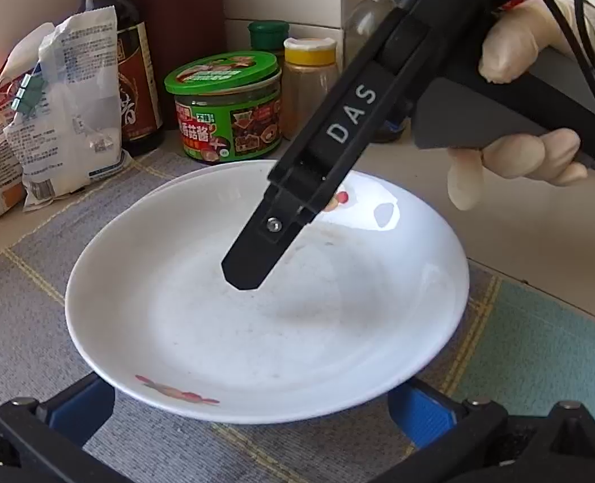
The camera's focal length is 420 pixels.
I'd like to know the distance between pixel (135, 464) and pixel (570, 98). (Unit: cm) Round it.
approx. 26cm
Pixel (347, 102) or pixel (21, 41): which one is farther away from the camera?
pixel (21, 41)
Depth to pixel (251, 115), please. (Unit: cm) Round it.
approx. 35cm
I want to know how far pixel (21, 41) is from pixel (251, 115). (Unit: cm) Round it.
approx. 26cm
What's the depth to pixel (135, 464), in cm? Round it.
approx. 16cm
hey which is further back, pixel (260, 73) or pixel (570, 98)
pixel (260, 73)
